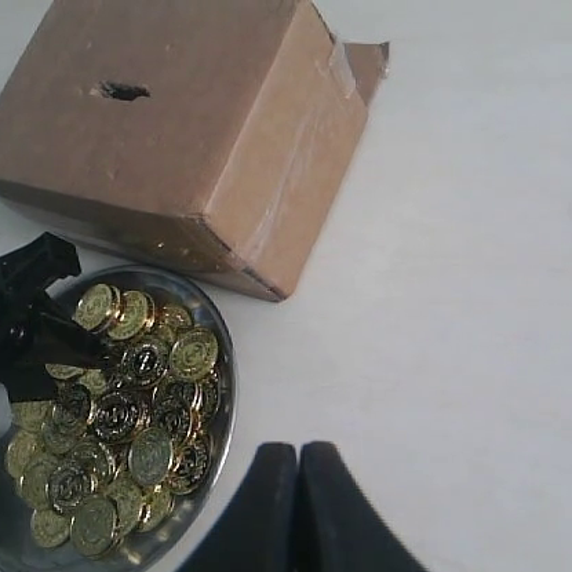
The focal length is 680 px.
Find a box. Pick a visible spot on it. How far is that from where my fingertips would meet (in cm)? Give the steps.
Where the fingertips would meet: pixel (291, 485), depth ≈ 12.0 cm
Box: pixel (181, 134), depth ≈ 35.1 cm
Ahead = object depth − fingertip depth = 35.1 − 12.0 = 23.1 cm
Right of the fingertips ≈ -5.8 cm
Down from the fingertips ≈ -12.0 cm
Total distance = √(ahead² + right² + down²) = √(23.1² + (-5.8)² + (-12.0)²) = 26.7 cm
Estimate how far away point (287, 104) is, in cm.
35.9
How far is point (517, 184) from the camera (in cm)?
38.3
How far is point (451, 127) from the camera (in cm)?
41.7
